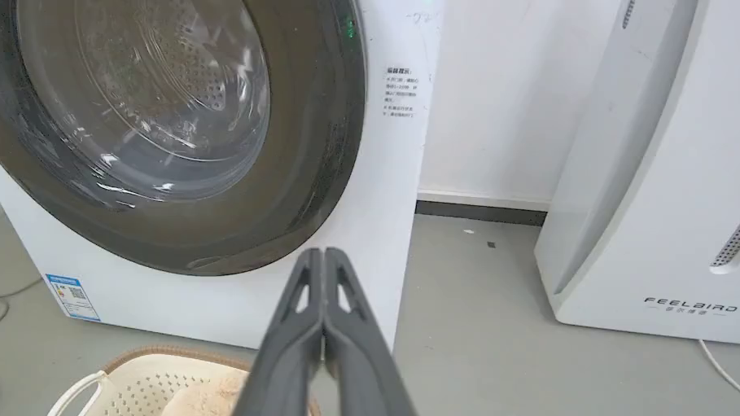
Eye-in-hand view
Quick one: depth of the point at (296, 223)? 17.2 inches.
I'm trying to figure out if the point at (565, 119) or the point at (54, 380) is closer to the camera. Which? The point at (54, 380).
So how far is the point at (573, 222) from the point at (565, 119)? 10.5 inches.
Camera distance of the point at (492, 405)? 25.3 inches.
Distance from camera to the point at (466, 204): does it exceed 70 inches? Nope.
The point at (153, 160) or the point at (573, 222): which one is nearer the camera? The point at (153, 160).
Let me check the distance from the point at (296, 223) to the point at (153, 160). 9.4 inches.
